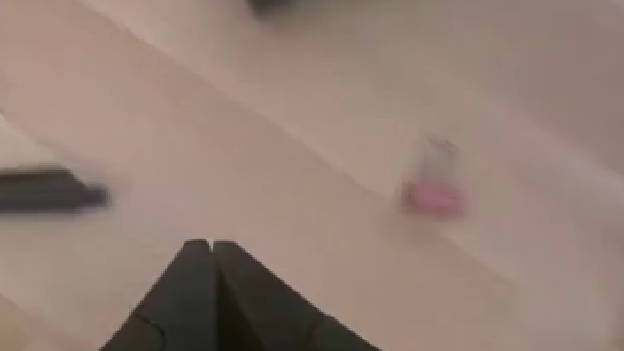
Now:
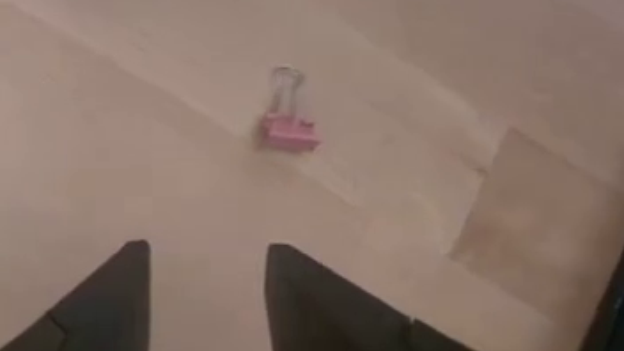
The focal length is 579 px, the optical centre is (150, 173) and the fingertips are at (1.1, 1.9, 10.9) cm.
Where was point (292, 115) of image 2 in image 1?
[439, 184]
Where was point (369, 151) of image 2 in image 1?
[522, 227]
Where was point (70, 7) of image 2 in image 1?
[235, 73]
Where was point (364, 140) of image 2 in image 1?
[516, 216]
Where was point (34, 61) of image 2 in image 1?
[200, 117]
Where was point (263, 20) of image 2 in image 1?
[417, 95]
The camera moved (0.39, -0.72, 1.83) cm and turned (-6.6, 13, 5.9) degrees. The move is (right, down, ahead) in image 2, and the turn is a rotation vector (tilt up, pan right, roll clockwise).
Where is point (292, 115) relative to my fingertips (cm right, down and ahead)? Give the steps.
Match in image 1: (439, 184)
Lens distortion: small, but the parallax is too slight for a reliable depth
Estimated depth ≈ 17.1 cm
Right of the camera = (x − centre x) × depth / focal length = (292 − 150) × 17.1 / 579 = 4.2 cm
Down from the camera = (y − centre y) × depth / focal length = (115 − 173) × 17.1 / 579 = -1.7 cm
Offset = (right, down, depth) − fingertips = (4.2, -1.7, 17.1) − (1.1, 1.9, 10.9) = (3.1, -3.6, 6.2) cm
Between the fingers? no
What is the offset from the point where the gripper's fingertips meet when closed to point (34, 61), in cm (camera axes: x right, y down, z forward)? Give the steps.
Match in image 1: (200, 117)
Lens distortion: small
Corrected for the turn = (200, 117) rotated by (6.6, -13, -5.9) degrees = (58, 50)
Shift in x = 58 − 34 = 24 px
Pixels from centre = 58 − 150 = -92 px
Depth = (focal length × move right − pixels from centre × move ahead) / shift = (579 × 0.39 − (-92) × 1.83) / 24 = (225.81 − (-168.36)) / 24 = 394.17 / 24 = 16.4 cm
Right of the camera = (x − centre x) × depth / focal length = (34 − 150) × 16.4 / 579 = -3.3 cm
Down from the camera = (y − centre y) × depth / focal length = (61 − 173) × 16.4 / 579 = -3.2 cm
Offset = (right, down, depth) − fingertips = (-3.3, -3.2, 16.4) − (1.1, 1.9, 10.9) = (-4.4, -5.1, 5.5) cm
Between the fingers? no
